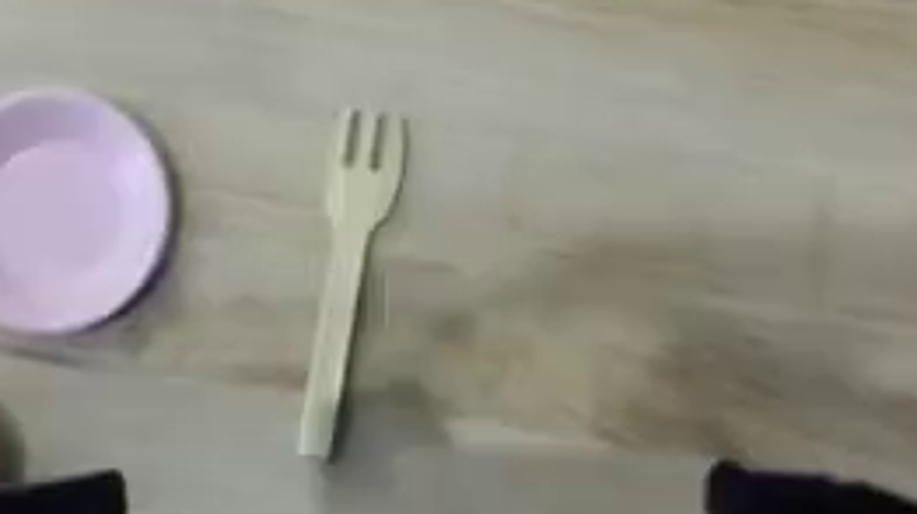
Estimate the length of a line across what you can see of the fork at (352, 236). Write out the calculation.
Physical span ≈ 11.3 cm
Edge pixels: (308, 456), (377, 113)
Span in pixels = sqrt((377 - 308)^2 + (456 - 113)^2) = 350 px
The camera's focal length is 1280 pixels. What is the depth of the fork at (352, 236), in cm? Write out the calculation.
Distance = focal length * physical span / span in pixels = 1280 * 11.3 / 350 = 41.3 cm
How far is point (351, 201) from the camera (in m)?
0.412
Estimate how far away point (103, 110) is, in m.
0.412
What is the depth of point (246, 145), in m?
0.417
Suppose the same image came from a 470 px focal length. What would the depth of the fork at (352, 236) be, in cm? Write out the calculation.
Distance = focal length * physical span / span in pixels = 470 * 11.3 / 350 = 15.2 cm
